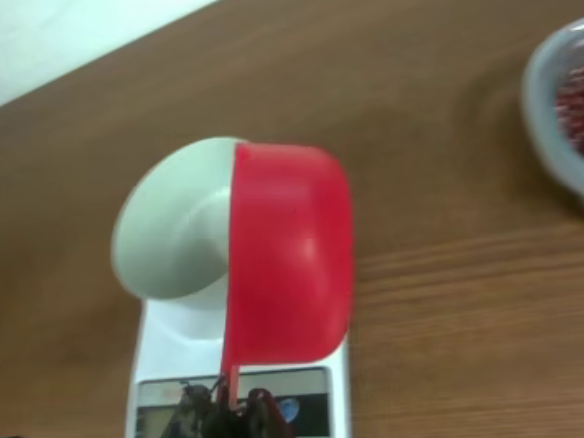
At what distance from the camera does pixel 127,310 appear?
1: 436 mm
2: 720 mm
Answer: 1
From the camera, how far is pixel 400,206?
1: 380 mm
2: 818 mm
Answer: 1
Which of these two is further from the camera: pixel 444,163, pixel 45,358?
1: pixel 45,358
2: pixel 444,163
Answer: 1
